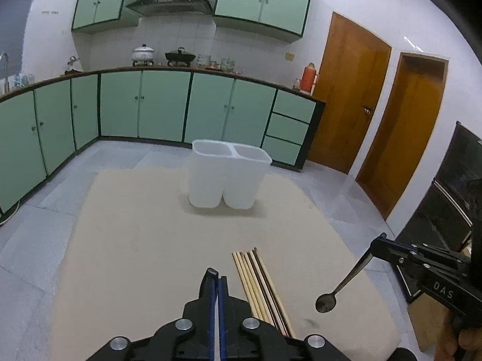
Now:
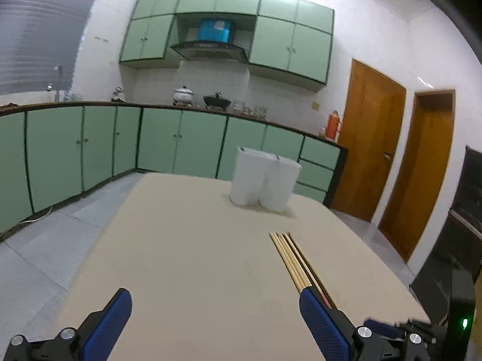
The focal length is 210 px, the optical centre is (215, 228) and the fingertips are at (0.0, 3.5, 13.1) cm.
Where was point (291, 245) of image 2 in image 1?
[255, 266]
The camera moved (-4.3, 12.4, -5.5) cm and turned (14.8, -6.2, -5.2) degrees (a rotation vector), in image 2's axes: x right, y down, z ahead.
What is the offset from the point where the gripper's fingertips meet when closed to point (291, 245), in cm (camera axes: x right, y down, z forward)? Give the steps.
Match in image 1: (255, 266)
Lens distortion: small
Corrected for the turn = (255, 266) rotated by (-14.8, 6.2, 5.2) degrees = (277, 333)
Disparity in y = 333 - 245 = 88 px
Pixels from centre = 333 - 228 = 105 px
Depth = (focal length × move down - pixels from centre × move ahead) / disparity = (210 × 12.4 - 105 × (-5.5)) / 88 = (2604 - (-577.5)) / 88 = 3181.5 / 88 = 36.2 cm
Right of the camera ≈ 13.9 cm
Down from the camera ≈ 3.0 cm
Offset = (right, down, depth) - fingertips = (13.9, 3.0, 36.2) - (0.0, 3.5, 13.1) = (13.9, -0.5, 23.1) cm
Between the fingers? no
